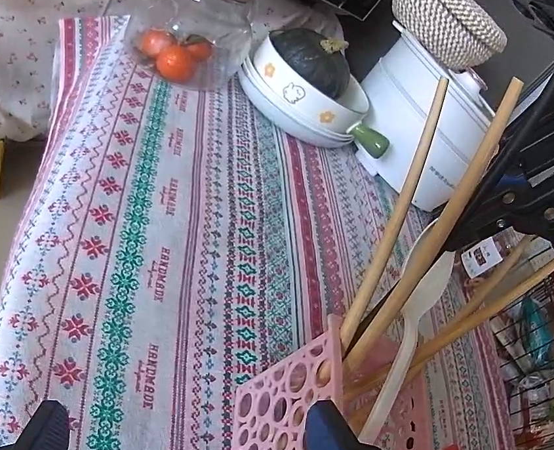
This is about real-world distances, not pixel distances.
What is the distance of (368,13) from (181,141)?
51.5 cm

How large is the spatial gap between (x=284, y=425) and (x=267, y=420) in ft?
0.064

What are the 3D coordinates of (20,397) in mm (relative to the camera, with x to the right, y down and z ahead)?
(-129, 85, 160)

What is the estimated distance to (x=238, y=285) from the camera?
0.297 m

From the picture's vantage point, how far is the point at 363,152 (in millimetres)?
544

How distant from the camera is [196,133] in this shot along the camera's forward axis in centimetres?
37.5

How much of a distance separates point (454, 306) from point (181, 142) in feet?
1.315

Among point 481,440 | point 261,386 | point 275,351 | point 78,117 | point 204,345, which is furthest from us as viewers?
point 481,440

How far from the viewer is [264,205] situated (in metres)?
0.366

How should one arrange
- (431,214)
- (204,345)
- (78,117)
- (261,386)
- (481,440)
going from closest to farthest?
(261,386) < (204,345) < (78,117) < (481,440) < (431,214)

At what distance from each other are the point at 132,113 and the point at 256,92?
158 mm

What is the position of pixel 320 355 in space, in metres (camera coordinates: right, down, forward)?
(0.022, 0.062, 0.186)

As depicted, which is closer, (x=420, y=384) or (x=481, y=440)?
(x=420, y=384)

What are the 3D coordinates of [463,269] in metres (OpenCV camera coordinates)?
(0.273, 0.052, 0.539)

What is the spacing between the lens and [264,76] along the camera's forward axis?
17.27 inches

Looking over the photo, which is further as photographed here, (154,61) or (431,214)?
(431,214)

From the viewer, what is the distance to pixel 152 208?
0.944ft

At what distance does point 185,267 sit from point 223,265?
0.108ft

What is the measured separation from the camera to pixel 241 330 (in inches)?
10.85

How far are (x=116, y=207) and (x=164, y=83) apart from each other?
192mm

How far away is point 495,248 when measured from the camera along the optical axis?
500mm

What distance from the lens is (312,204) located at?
0.420 m

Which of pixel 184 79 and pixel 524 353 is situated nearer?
pixel 184 79
